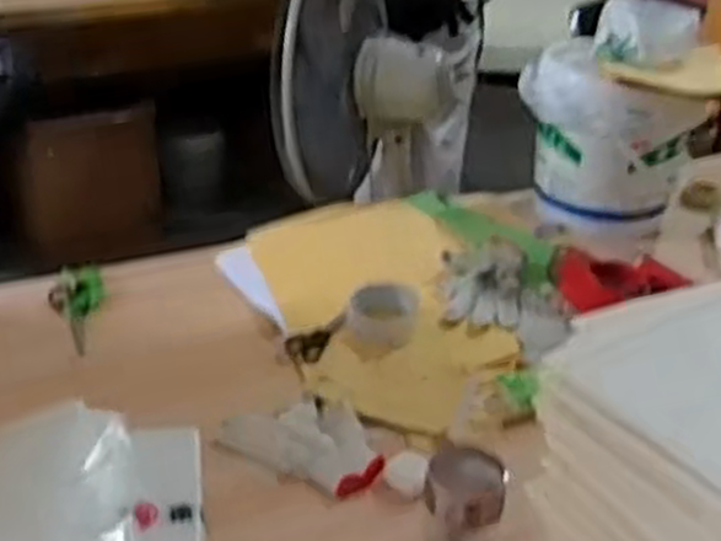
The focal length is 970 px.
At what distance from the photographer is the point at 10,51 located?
217.8 centimetres

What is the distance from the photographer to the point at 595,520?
62.7 centimetres

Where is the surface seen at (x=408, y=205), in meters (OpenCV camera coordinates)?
(0.074, -0.099, 1.493)

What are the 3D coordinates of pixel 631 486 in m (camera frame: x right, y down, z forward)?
(0.158, 0.126, 0.568)

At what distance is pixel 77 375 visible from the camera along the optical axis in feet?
3.829

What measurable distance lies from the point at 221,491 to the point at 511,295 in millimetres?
506

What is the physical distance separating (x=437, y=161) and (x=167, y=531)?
200.3 cm

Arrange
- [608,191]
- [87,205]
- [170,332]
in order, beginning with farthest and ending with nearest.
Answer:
[87,205] > [608,191] > [170,332]

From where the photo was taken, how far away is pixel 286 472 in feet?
3.296

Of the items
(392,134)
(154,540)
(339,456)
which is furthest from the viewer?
(392,134)

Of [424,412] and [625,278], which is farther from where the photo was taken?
[625,278]

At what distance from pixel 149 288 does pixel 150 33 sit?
1480 mm

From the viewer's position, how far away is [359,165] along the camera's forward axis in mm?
1637

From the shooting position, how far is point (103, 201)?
287.5cm

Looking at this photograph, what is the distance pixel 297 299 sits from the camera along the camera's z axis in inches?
60.10

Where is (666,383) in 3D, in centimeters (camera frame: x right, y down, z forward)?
(25.0, 9.2, 79.9)

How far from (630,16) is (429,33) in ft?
3.935

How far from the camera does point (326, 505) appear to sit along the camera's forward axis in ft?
3.201

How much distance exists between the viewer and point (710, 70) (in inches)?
53.05

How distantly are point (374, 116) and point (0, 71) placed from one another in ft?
3.378

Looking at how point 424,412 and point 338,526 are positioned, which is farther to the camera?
point 424,412

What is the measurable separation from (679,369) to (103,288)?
2.658 feet

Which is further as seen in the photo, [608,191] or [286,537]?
[608,191]
